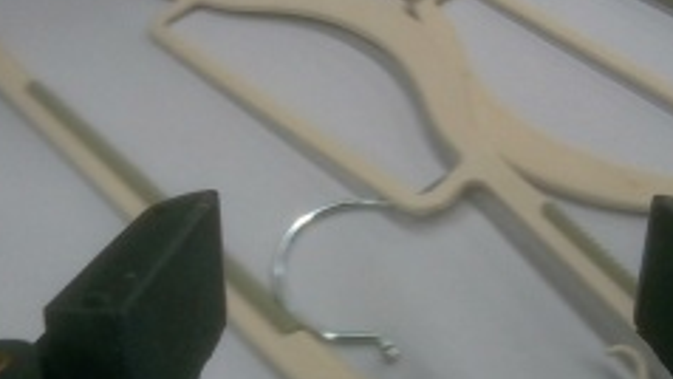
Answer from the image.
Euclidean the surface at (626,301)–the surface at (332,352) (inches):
3.2
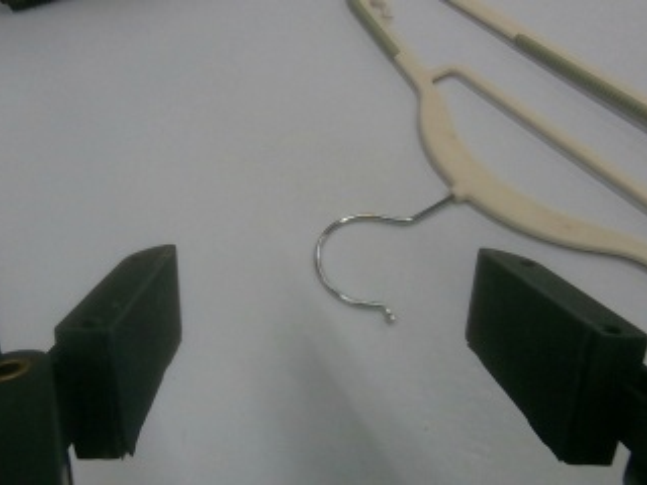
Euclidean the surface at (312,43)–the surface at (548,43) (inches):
5.8
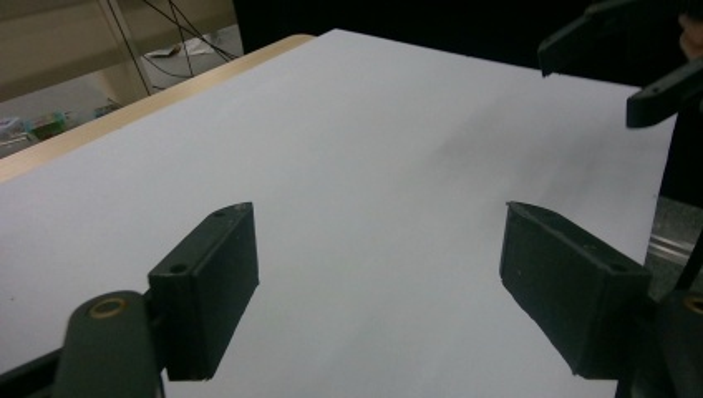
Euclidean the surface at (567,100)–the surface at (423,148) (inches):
7.7
